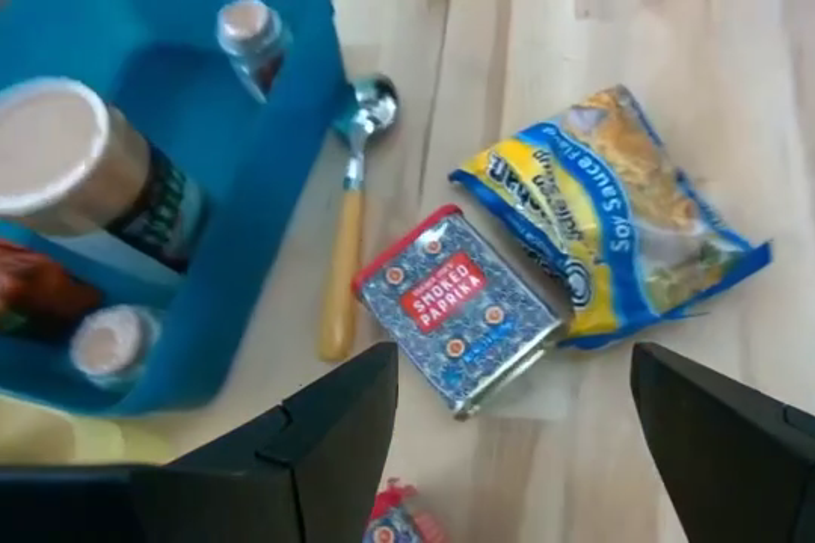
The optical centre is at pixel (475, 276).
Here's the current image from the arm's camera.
**Question:** Tell me the coordinates of the packet in the camera's frame of reference, where the axes are x right, y down, z forward, in inches.
**Answer:** (2.6, -1.3, 9.6)

